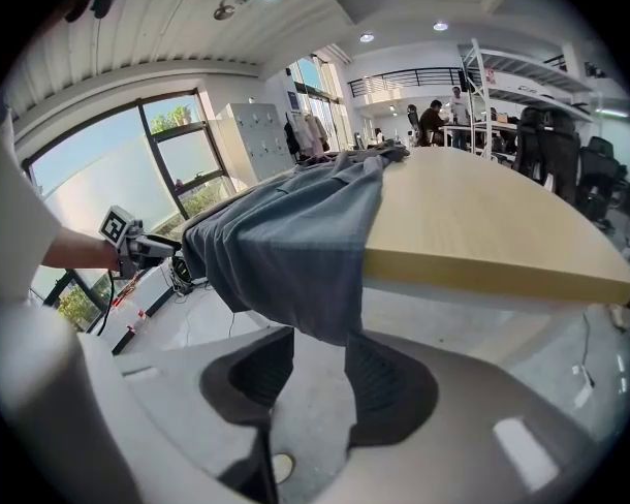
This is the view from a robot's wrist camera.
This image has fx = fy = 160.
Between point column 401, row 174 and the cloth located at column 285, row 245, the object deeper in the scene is point column 401, row 174.
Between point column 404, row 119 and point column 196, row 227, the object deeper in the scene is point column 404, row 119.
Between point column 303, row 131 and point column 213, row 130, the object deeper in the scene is point column 303, row 131.
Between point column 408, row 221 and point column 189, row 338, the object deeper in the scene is point column 189, row 338.
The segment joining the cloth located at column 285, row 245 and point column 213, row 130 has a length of 296.9 centimeters.
